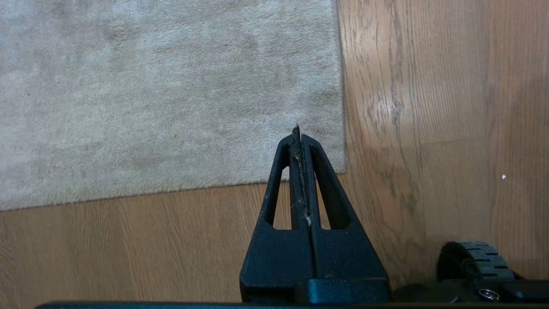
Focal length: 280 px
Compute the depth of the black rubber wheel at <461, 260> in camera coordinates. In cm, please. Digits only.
49.0
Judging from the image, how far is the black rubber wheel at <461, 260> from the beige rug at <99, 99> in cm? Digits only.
76.4
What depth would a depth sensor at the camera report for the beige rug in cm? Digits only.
56.1
